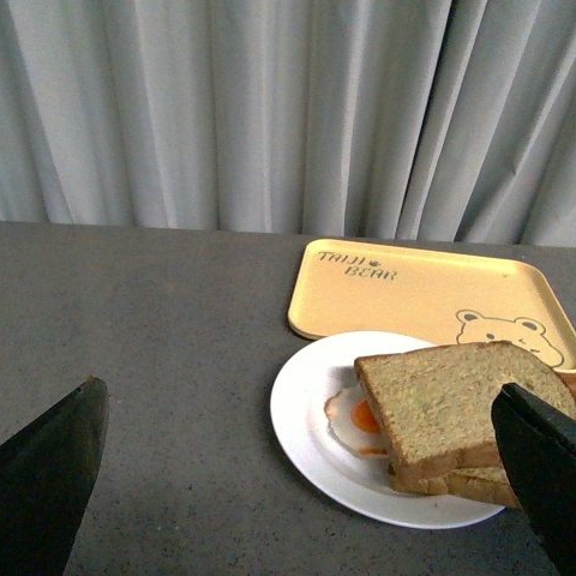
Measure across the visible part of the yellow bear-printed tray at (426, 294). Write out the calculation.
Actual span: about 31.2 cm
Edge pixels: (297, 284), (569, 320)
Span in pixels = sqrt((569 - 297)^2 + (320 - 284)^2) = 274 px
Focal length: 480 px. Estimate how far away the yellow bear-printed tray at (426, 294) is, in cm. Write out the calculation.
Distance = focal length * actual span / span in pixels = 480 * 31.2 / 274 = 54.7 cm
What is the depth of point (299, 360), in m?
0.436
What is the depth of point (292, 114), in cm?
65.2
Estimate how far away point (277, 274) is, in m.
0.631
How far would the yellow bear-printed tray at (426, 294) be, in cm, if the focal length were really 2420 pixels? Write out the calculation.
Distance = focal length * actual span / span in pixels = 2420 * 31.2 / 274 = 275.6 cm
